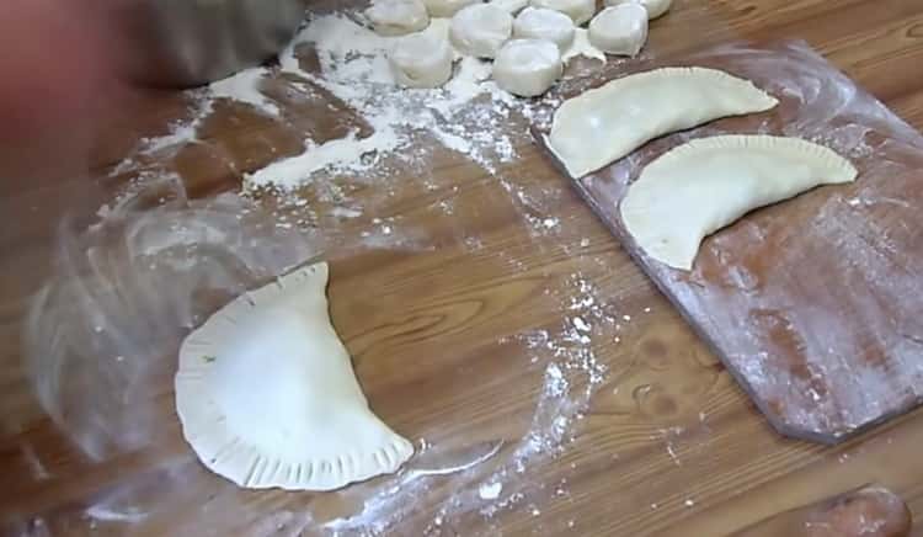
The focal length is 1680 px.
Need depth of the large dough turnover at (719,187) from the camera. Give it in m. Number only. 1.213
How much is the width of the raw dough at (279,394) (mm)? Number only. 119
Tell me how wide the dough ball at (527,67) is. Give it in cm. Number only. 5.4
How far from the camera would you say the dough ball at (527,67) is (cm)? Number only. 132.7
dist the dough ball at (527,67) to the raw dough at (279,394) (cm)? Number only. 37.5
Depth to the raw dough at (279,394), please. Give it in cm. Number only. 109.7
